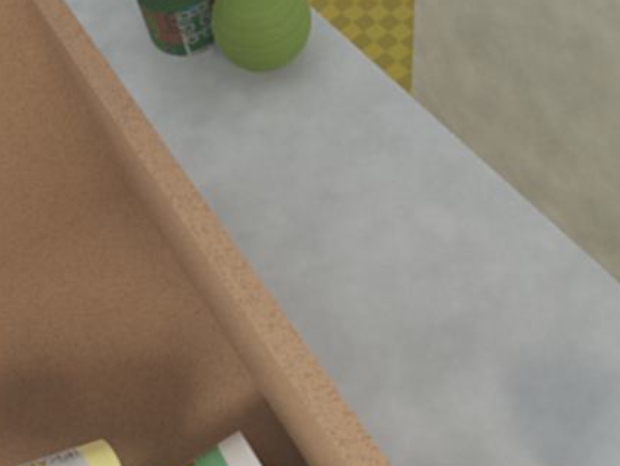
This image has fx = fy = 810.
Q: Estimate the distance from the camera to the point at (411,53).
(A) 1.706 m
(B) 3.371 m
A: (A) 1.706 m
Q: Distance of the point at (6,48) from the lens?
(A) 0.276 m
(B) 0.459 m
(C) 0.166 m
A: (B) 0.459 m
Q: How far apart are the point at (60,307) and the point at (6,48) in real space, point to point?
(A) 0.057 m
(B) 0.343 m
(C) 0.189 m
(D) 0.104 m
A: (C) 0.189 m
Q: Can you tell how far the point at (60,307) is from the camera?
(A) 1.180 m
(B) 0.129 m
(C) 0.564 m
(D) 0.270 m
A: (C) 0.564 m
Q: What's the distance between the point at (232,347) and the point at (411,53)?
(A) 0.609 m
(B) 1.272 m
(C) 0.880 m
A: (B) 1.272 m
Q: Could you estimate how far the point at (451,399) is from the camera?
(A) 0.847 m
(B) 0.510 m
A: (B) 0.510 m
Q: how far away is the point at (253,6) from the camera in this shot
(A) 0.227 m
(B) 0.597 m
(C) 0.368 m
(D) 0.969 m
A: (B) 0.597 m
